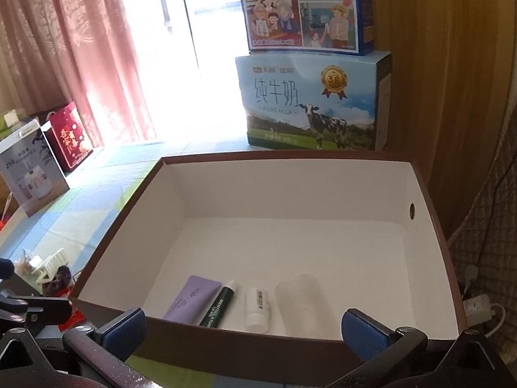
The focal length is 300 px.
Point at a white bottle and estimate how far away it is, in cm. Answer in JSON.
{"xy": [257, 304], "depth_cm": 32.4}
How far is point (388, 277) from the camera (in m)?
0.343
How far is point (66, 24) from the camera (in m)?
1.119
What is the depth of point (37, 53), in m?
1.282
